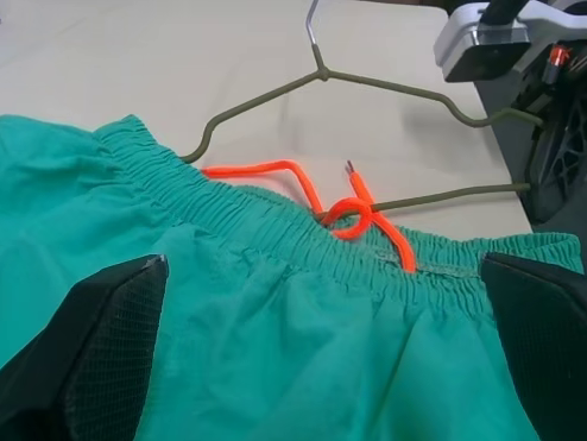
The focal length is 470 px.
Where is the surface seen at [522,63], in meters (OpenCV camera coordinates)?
(0.137, -0.094, 0.282)

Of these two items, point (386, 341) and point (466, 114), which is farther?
point (466, 114)

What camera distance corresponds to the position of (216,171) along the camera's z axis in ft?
0.831

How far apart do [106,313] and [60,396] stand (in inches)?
0.62

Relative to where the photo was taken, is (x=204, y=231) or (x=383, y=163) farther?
(x=383, y=163)

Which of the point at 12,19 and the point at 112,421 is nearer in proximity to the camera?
the point at 112,421

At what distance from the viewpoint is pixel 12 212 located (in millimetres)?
194

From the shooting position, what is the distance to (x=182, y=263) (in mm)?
182

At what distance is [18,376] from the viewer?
60 millimetres

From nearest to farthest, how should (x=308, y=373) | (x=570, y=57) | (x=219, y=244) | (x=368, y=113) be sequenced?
(x=308, y=373) < (x=219, y=244) < (x=570, y=57) < (x=368, y=113)

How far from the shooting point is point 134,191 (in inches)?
8.44

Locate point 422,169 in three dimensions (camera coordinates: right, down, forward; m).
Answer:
(0.078, -0.031, 0.286)

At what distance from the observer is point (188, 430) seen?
0.131 m

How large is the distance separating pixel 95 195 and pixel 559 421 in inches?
7.59

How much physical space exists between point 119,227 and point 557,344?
17.0 centimetres

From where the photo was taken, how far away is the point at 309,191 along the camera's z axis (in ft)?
0.798

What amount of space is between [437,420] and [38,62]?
406 mm

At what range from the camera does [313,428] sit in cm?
12.9

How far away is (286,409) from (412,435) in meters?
0.037

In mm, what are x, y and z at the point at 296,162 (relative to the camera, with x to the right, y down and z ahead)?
(2, -35, 282)

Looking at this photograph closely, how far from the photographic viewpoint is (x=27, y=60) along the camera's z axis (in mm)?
386

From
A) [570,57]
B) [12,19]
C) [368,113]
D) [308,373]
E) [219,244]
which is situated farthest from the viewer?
[12,19]

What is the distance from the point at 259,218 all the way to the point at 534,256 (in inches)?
4.97
